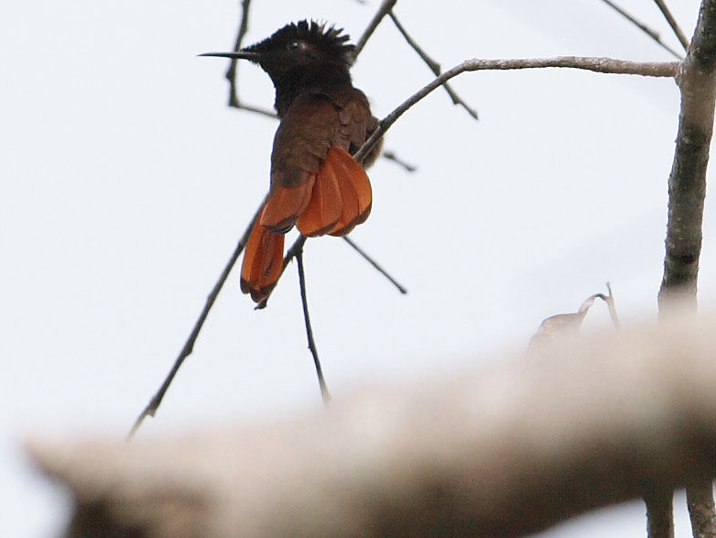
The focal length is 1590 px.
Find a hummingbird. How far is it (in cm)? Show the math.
Pixel: (309, 147)
Opposite edges: (262, 306), (322, 23)
Size in the image = √((322 − 262)² + (306 − 23)²) = 289 px
Actual size ≈ 7.5 cm
Depth = focal length × actual size ÷ size in the image = 1590 × 7.5 ÷ 289 = 41.3 cm
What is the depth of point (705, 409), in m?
0.176
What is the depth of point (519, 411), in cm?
17.7
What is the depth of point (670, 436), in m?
0.177
